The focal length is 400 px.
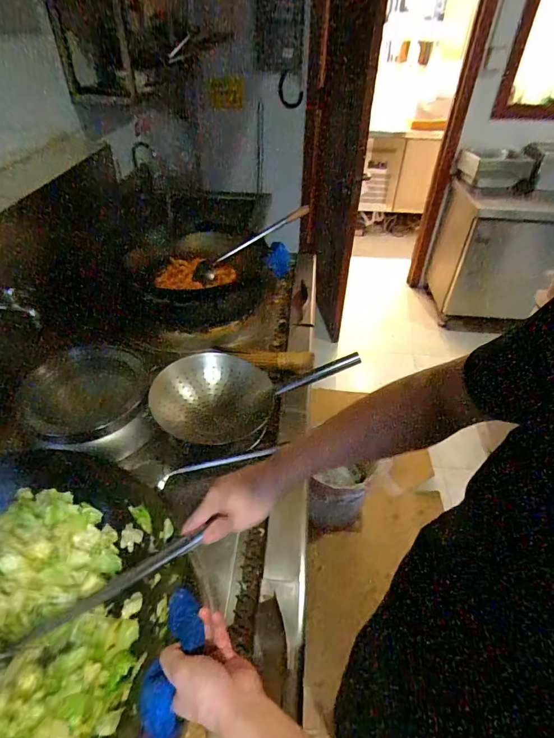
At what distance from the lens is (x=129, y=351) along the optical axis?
3.503 ft

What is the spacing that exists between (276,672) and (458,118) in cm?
225.2

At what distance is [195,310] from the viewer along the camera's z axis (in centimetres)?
118.9

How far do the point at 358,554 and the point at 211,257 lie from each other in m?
1.148

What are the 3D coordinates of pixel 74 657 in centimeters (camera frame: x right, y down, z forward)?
(-27.1, 38.7, 53.5)

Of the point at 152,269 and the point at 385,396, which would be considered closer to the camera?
the point at 385,396

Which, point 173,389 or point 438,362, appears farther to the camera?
point 438,362

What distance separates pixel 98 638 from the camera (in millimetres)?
583

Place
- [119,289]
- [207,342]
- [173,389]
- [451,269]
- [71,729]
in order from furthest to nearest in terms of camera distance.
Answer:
[451,269], [207,342], [119,289], [173,389], [71,729]

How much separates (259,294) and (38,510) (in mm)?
977

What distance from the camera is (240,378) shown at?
1044 mm

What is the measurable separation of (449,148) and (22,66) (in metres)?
1.889

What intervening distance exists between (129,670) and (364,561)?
999mm

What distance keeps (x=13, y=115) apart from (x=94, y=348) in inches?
20.27

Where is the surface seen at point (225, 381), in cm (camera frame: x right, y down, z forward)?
(-13.3, 3.3, 103.5)

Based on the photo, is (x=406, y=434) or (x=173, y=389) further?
(x=173, y=389)

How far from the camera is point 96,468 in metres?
0.879

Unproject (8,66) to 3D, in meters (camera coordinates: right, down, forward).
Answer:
(-0.473, -0.534, 0.702)

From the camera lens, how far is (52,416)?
0.881 metres

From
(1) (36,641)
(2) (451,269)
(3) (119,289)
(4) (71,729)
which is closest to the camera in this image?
(4) (71,729)

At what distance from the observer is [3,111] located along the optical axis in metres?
0.834

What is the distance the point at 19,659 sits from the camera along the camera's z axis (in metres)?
0.573

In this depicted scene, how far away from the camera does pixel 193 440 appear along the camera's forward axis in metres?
0.941
